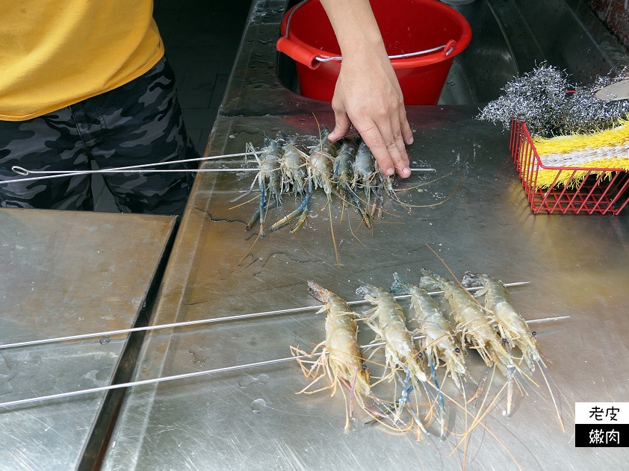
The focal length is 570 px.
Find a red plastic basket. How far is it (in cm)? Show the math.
Position in the image: (565, 192)
Edges: (512, 157), (627, 201)
Apparent span = √((627 − 512)² + (201 − 157)²) = 123 px
True span ≈ 14.8 cm
Depth = focal length × true span ÷ apparent span = 570 × 14.8 ÷ 123 = 68.6 cm
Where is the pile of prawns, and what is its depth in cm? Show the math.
Position in the image: (421, 347)
Edges: (298, 358), (533, 338)
Apparent span = √((533 − 298)² + (358 − 338)²) = 236 px
True span ≈ 22.7 cm
Depth = focal length × true span ÷ apparent span = 570 × 22.7 ÷ 236 = 54.8 cm
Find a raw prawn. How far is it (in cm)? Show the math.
Position in the image: (512, 325)
Edges: (479, 273), (564, 428)
Apparent span = √((564 − 479)² + (428 − 273)²) = 177 px
True span ≈ 17.4 cm
Depth = focal length × true span ÷ apparent span = 570 × 17.4 ÷ 177 = 56.0 cm
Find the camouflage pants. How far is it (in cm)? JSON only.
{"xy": [83, 144], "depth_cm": 78.6}
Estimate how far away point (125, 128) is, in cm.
79.3
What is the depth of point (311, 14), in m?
0.896
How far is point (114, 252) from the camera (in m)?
0.631
